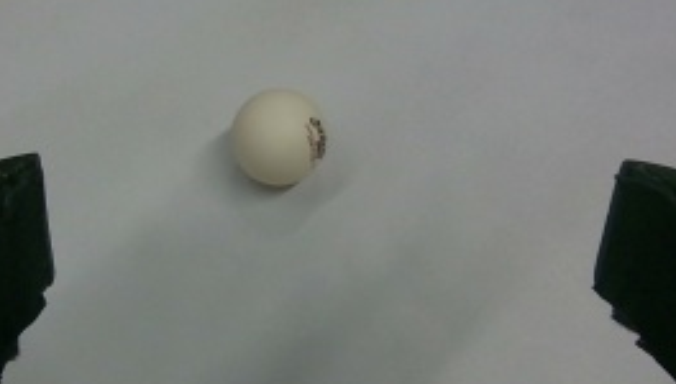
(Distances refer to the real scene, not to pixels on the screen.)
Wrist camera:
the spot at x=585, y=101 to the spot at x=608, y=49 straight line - 1.5 inches
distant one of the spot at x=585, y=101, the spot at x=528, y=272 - the spot at x=585, y=101
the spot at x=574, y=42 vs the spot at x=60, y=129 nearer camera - the spot at x=60, y=129
